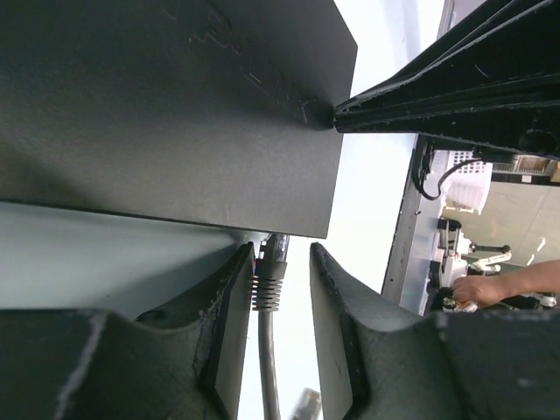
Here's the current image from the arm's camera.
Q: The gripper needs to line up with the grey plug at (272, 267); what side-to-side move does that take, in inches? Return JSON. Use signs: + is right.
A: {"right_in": -0.1}
